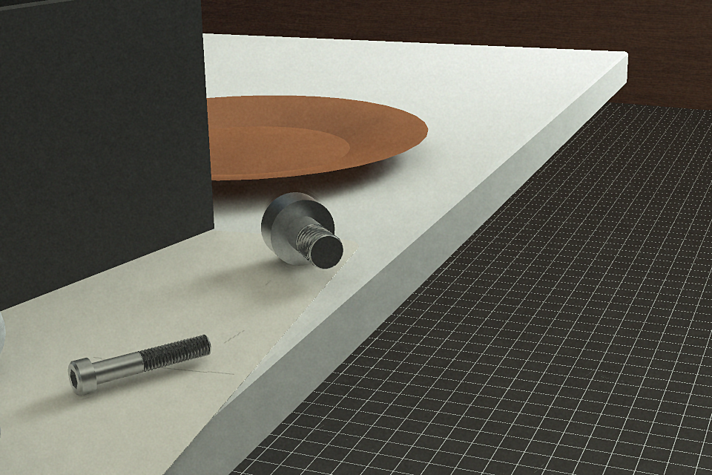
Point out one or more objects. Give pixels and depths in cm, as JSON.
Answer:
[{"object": "bolt", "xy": [301, 231], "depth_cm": 51.4}]

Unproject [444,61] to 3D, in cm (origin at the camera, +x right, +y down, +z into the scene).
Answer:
(7.7, -15.2, 103.3)

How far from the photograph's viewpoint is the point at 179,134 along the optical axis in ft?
1.830

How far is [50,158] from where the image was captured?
0.496 m

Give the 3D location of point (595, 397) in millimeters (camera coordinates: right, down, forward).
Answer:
(362, 242, 1800)

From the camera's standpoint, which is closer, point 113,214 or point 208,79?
point 113,214

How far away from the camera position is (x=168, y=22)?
21.25 inches

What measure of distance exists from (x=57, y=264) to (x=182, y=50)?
11.7cm

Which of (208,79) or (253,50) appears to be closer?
(208,79)

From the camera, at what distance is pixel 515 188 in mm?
740

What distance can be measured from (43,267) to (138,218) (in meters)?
0.057

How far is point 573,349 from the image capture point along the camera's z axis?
1971 millimetres

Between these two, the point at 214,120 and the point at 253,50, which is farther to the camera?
the point at 253,50

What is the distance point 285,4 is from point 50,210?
3.915m

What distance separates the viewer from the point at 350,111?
787 millimetres

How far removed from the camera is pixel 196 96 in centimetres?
56.3

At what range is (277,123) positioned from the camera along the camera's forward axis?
790 millimetres

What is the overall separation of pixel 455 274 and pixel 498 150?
1.609 m
